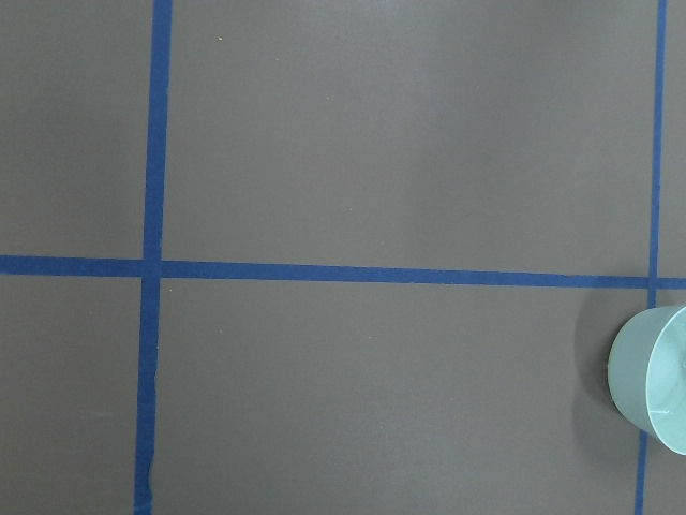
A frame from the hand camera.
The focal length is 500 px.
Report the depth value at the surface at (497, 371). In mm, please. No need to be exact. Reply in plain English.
370 millimetres or so.

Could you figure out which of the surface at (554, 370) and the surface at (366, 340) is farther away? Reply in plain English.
That's the surface at (554, 370).

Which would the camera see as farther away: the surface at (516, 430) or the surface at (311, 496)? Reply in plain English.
It would be the surface at (516, 430).

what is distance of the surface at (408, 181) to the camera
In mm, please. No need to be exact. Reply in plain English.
That's 340 millimetres.

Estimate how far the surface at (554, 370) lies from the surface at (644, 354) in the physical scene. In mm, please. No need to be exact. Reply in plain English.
They're about 64 millimetres apart.

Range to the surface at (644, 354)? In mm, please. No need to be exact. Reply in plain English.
Somewhere near 368 millimetres.

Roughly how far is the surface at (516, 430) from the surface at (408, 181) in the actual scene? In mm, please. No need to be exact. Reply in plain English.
My estimate is 206 millimetres.

